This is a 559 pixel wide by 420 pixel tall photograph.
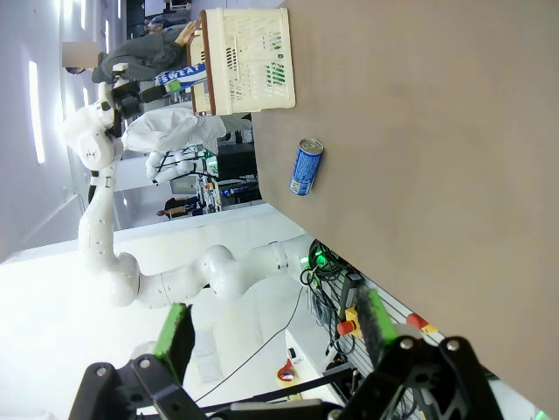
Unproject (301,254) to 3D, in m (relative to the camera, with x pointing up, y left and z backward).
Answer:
(-0.125, -0.077, -1.039)

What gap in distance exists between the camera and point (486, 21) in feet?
0.762

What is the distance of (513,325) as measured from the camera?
0.278 meters

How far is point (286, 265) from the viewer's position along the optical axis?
1022 millimetres

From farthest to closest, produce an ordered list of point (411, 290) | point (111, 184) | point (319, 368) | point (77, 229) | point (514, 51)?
point (77, 229), point (319, 368), point (111, 184), point (411, 290), point (514, 51)

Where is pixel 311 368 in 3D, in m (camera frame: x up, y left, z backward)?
(-0.575, -0.124, -1.089)

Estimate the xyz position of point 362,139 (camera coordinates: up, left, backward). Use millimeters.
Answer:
(131, -144, -512)

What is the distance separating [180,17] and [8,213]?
225.70 inches

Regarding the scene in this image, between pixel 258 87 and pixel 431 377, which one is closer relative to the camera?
pixel 431 377

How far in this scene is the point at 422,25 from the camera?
319 millimetres

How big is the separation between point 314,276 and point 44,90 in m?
3.322

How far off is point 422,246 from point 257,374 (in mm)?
2305

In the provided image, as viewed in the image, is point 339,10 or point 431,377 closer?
point 431,377

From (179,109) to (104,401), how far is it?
1941 mm

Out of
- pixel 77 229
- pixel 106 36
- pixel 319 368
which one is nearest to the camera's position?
pixel 319 368

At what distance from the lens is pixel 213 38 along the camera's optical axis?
0.598 metres

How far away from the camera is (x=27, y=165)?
84.54 inches

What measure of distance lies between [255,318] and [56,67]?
3.512 meters

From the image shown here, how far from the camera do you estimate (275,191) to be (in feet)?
3.300

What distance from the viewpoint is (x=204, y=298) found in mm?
2092

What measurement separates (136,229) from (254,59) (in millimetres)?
1695

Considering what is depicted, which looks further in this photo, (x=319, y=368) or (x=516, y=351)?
(x=319, y=368)

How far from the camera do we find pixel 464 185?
0.330 m
